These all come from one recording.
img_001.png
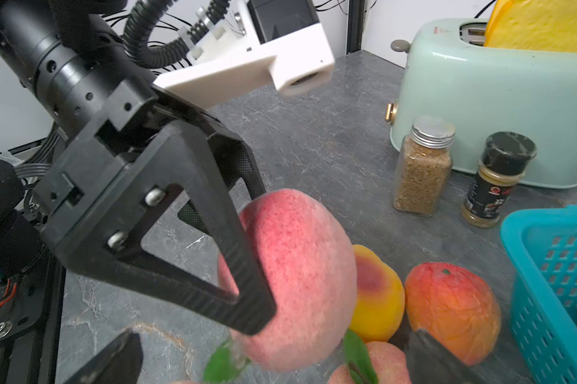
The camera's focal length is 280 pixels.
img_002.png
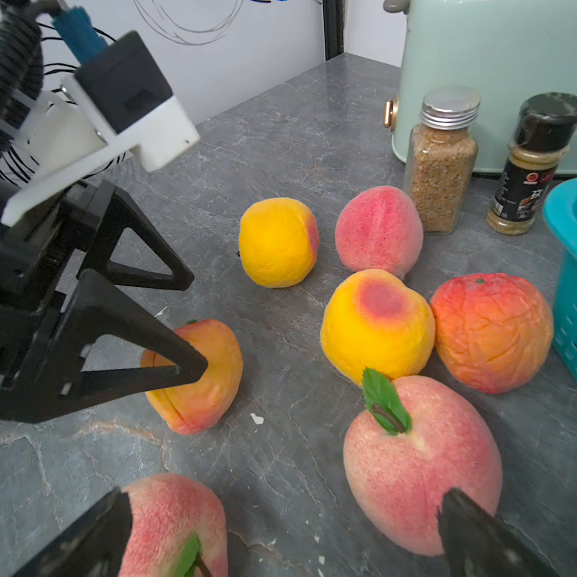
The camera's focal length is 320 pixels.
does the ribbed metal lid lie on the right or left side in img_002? Right
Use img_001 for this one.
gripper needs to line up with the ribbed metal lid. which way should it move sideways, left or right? Right
